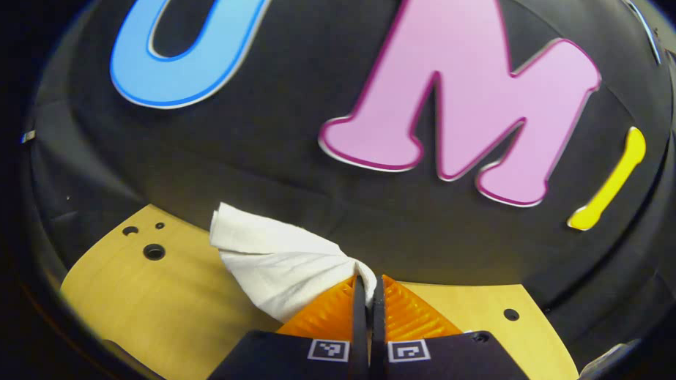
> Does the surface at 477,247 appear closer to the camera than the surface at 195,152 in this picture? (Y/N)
N
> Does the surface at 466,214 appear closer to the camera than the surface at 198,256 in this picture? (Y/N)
Y
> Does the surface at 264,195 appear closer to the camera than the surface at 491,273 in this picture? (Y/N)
Y
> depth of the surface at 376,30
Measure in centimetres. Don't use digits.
eighteen centimetres
